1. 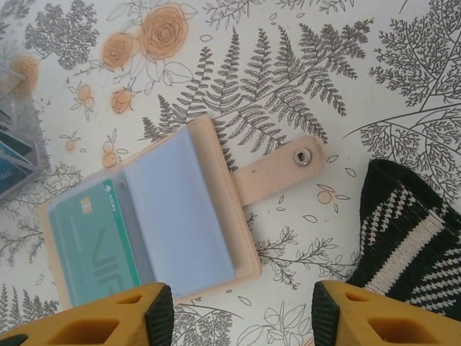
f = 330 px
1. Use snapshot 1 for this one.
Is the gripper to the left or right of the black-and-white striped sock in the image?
left
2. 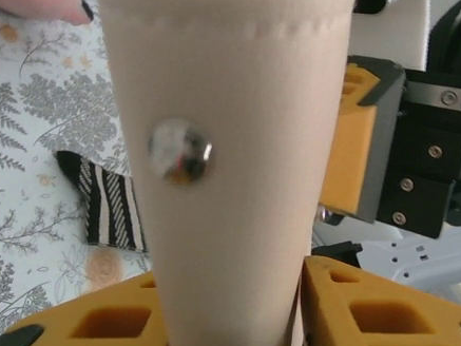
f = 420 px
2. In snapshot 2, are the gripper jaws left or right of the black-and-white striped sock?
right
